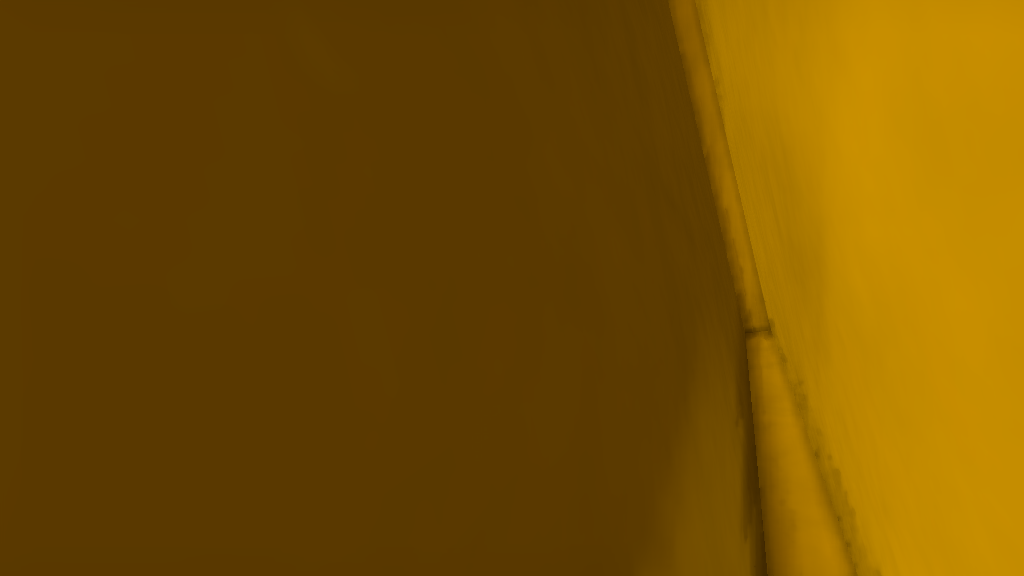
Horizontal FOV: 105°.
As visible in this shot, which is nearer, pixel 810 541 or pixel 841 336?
pixel 841 336

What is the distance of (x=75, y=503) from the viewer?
0.211ft

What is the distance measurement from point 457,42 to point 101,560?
0.218 metres

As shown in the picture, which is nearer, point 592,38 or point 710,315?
point 592,38

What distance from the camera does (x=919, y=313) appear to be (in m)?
0.233

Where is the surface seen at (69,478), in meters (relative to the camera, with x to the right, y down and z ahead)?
(-0.072, 0.031, 0.064)

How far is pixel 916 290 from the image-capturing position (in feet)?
0.755

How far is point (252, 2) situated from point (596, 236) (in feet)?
0.873

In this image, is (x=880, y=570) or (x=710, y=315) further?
(x=710, y=315)

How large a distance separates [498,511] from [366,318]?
9.3 cm

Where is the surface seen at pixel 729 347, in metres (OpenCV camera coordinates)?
(0.763, 0.209, 1.395)

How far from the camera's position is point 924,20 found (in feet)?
0.531

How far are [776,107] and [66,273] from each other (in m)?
0.705

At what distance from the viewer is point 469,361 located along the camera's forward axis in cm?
15.7

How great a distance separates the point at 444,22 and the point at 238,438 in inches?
7.64

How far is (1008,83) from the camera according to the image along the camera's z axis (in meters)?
0.125

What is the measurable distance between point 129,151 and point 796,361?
5.116 feet

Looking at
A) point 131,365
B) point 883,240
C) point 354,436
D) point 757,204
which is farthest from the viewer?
point 757,204

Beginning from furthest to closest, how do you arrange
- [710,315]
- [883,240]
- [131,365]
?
[710,315] > [883,240] > [131,365]

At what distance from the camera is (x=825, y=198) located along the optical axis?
1.297ft

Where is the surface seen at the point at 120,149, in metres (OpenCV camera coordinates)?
(-0.077, -0.027, 0.078)

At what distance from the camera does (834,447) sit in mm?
792

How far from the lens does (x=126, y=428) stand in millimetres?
71
